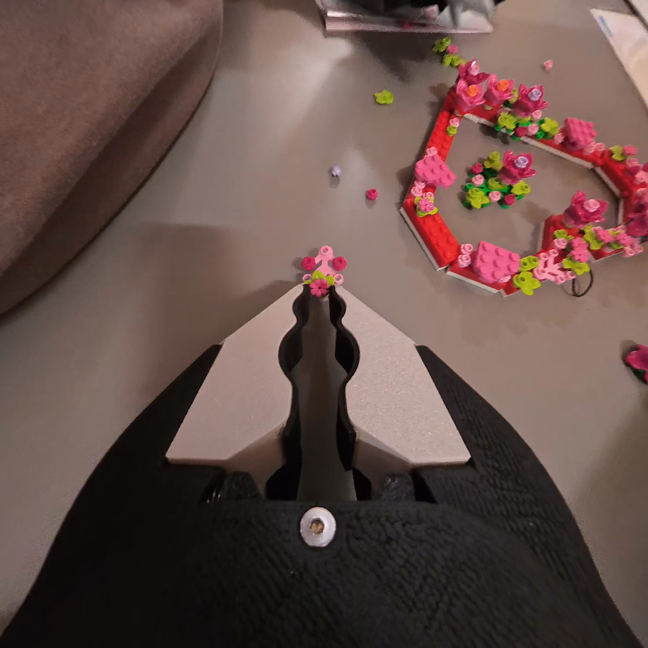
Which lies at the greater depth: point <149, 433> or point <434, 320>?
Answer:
point <434, 320>
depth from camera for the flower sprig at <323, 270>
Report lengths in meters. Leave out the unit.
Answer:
0.158
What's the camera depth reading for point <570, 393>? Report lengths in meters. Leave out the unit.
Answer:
0.172
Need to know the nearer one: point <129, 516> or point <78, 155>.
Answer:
point <129, 516>
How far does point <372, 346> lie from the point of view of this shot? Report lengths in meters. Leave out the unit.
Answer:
0.096
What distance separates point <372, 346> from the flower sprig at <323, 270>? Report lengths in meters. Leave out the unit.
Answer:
0.073
